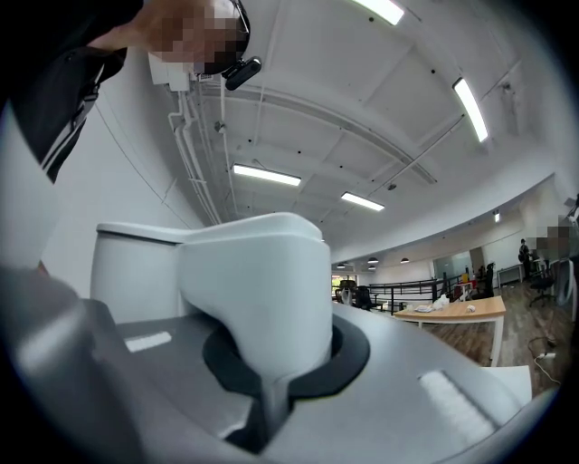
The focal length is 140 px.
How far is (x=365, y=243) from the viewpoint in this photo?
435.5 cm

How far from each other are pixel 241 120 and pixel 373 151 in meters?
2.435

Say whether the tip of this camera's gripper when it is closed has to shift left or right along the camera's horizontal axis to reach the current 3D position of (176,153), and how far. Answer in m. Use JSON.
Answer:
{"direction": "left", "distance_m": 2.091}

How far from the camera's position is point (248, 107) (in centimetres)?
162.8

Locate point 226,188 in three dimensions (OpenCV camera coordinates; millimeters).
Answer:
(-1983, -1205, 3765)

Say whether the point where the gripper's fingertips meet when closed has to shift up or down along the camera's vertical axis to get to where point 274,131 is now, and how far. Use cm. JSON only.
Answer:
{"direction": "up", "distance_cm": 173.3}

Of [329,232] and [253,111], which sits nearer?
[253,111]

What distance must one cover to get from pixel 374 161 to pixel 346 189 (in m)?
1.111

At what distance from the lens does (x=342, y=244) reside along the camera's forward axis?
551.4cm

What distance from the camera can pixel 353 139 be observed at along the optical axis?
203.0 centimetres

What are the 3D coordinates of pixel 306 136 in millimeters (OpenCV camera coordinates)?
(227, -1618, 2115)

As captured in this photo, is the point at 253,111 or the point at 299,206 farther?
the point at 299,206

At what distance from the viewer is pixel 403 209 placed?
10.255 ft

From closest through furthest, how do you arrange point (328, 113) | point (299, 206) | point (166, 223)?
point (328, 113) < point (166, 223) < point (299, 206)

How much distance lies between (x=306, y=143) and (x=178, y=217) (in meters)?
2.971

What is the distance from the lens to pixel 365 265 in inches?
218.25

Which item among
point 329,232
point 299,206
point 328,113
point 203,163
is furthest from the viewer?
point 329,232

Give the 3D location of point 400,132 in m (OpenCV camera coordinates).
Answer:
(1.720, -1.551, 1.588)

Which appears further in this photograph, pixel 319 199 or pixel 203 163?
pixel 319 199

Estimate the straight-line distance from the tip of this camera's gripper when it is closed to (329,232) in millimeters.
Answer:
6258

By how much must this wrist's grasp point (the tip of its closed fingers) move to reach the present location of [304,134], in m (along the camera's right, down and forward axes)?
(0.201, -1.687, 1.979)

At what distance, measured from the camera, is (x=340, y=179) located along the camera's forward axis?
306.4 cm

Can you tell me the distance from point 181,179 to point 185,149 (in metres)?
1.020

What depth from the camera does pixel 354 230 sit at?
4.979 meters

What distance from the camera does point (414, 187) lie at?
105.66 inches

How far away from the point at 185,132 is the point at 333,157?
8.199 ft

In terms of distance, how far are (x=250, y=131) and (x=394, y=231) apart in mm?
4218
